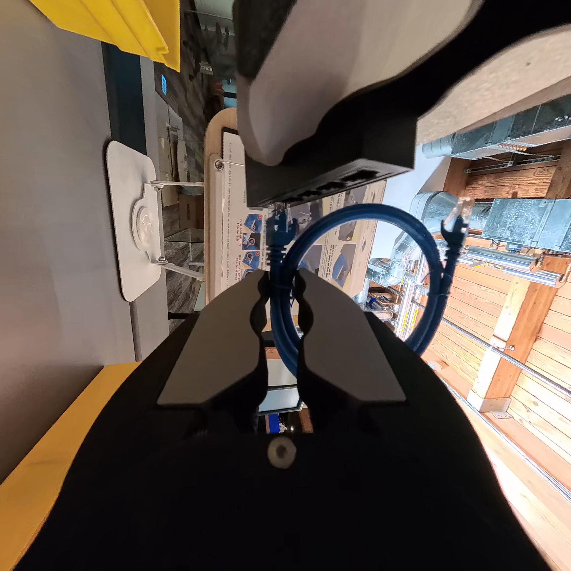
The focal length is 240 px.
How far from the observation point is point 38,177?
0.680 ft

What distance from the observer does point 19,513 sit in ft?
0.543

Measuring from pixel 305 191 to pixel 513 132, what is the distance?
2519 millimetres

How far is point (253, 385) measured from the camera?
7.1cm

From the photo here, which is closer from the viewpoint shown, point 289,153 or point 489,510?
point 489,510

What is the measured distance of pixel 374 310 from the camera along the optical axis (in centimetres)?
354.4

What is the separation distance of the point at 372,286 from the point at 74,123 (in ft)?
15.307

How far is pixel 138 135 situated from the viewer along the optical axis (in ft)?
1.265

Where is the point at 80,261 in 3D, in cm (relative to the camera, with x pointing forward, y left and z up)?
(26.4, 22.6, 2.6)

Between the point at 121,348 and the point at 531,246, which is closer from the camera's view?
the point at 121,348

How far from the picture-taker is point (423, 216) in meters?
2.614

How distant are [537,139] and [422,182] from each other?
1113mm

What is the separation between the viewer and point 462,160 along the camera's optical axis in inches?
109.57

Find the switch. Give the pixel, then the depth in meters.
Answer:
[309, 185], 0.085 meters

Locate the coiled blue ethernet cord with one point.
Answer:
(355, 213)

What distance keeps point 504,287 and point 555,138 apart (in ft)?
4.370

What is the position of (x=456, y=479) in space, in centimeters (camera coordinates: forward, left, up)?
(4.9, -3.5, -4.0)

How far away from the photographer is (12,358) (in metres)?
0.191

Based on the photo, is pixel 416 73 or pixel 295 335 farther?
pixel 295 335
